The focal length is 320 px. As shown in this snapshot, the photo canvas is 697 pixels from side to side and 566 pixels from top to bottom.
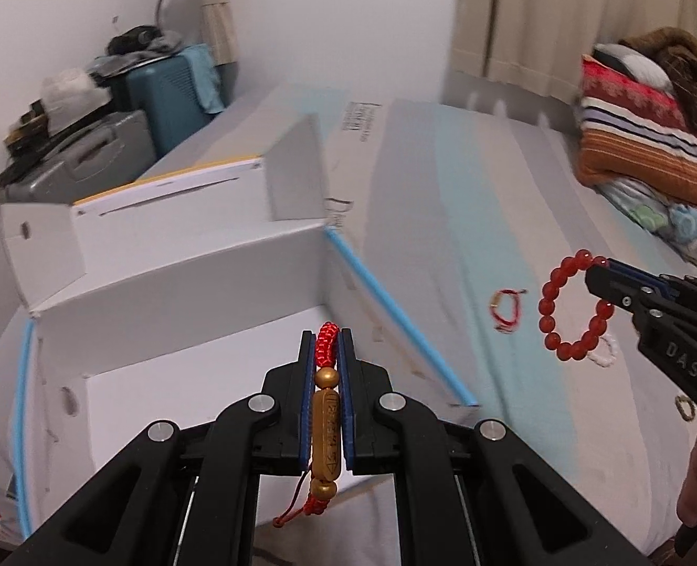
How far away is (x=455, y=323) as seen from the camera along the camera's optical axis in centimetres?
40.0

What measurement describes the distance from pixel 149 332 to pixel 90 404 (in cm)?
12.5

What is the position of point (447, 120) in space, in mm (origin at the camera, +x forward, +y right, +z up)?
(952, 342, 539)

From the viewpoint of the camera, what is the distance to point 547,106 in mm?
971

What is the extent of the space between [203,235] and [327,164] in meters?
0.356

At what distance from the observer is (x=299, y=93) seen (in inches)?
39.66

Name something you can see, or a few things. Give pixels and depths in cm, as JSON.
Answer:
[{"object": "open white box", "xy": [181, 299], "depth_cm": 29.5}, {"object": "gold bar", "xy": [326, 425], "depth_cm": 9.0}]

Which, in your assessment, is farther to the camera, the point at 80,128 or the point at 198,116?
the point at 198,116

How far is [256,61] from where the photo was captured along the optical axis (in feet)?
3.306

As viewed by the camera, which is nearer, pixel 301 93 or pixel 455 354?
pixel 455 354

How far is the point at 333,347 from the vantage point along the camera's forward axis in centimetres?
11.6

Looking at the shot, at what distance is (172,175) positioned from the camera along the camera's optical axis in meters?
0.437

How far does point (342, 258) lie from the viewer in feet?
1.019

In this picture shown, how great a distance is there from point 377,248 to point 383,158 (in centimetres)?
35.8

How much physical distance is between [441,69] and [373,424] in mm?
1256

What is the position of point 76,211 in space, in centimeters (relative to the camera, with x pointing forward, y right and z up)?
(36.9, -43.0, 10.9)

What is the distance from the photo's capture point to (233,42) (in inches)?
34.69
